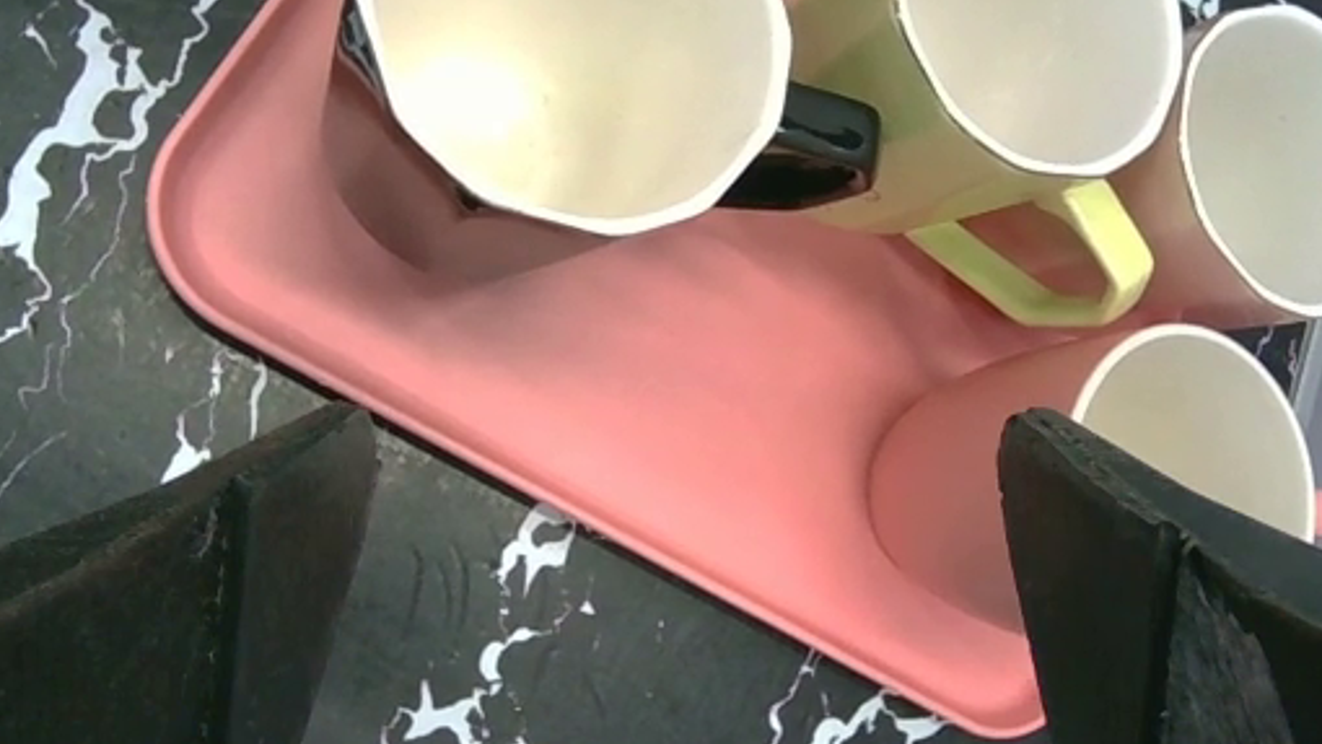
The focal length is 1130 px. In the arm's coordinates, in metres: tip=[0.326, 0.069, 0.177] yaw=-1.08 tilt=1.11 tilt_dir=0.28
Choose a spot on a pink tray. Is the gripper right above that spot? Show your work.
Pink tray: at (670, 382)
Where the gripper would land: (451, 476)
Offset right in the picture ≈ 0.060 m
Offset up in the picture ≈ 0.027 m
Picture right, in the arm's axes = (cos(yaw), sin(yaw)) = (cos(-1.08), sin(-1.08)) = (0.471, -0.882)
Picture up, in the arm's axes = (-sin(yaw), cos(yaw)) = (0.882, 0.471)
Move = offset right · picture right + offset up · picture up = 0.060 · (0.471, -0.882) + 0.027 · (0.882, 0.471) = (0.052, -0.040) m
Goal = tip + move = (0.326, 0.069) + (0.052, -0.040) = (0.378, 0.029) m
Length of the move = √(0.052² + (-0.040)²) = 0.066 m
Lined up (within 0.02 m)? 0.066 ≥ 0.02, so no
